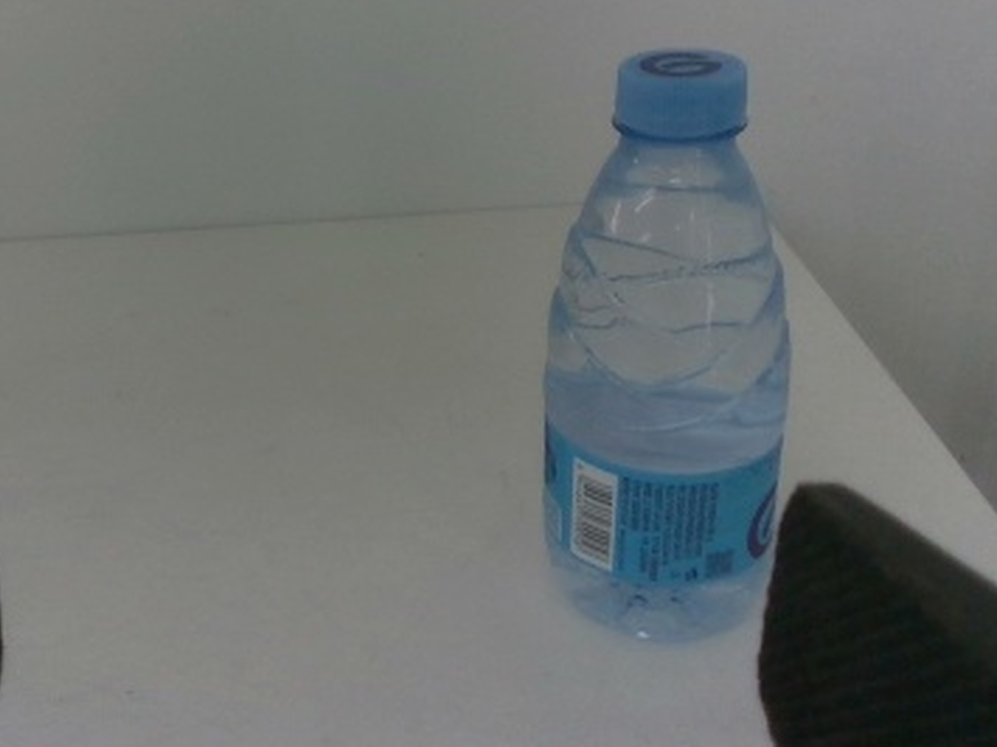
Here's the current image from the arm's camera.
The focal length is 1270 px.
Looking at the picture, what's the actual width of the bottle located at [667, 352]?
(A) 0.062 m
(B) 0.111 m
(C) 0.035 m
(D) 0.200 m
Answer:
(A)
